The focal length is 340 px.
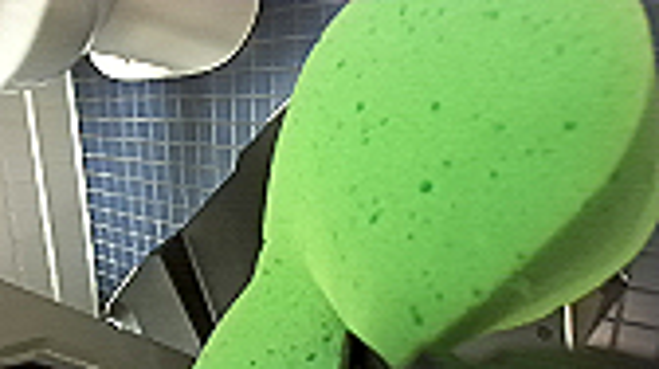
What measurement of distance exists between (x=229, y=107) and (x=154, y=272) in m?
0.360

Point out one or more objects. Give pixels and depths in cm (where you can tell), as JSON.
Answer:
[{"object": "bowl", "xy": [170, 41], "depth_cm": 58.0}, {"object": "sponge", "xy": [460, 166]}]

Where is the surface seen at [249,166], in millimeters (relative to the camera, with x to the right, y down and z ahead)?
(-81, -24, 393)

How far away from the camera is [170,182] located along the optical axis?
0.836 meters

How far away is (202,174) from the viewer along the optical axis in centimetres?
78.0

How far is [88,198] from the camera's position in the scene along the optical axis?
1.019 meters

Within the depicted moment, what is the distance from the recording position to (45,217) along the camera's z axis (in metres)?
0.959

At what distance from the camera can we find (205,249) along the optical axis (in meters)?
0.489

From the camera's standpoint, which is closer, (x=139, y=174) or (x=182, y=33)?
(x=182, y=33)

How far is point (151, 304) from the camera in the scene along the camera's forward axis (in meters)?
0.502

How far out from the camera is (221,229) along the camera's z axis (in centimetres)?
46.6

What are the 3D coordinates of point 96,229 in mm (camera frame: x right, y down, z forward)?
(-677, 127, 1031)

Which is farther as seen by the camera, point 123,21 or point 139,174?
point 139,174

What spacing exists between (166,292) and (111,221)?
0.635 metres

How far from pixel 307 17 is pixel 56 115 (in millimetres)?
802

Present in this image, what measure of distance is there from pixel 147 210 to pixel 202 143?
0.283 metres

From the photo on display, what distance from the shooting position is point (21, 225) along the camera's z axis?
91.9 cm

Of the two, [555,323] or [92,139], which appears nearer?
[555,323]
